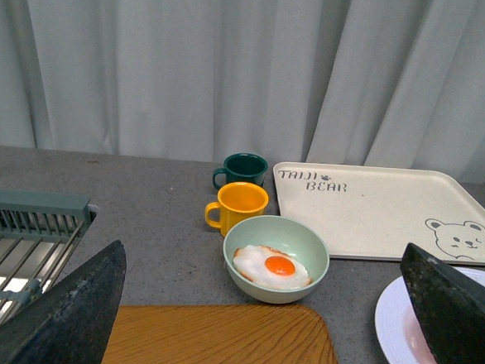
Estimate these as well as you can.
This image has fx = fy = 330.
| fingertips → the plate at [400, 338] (centimeters) | 35 |
| fingertip move to the wooden board at [213, 345] (centimeters) | left 3; down 25; forward 14 |
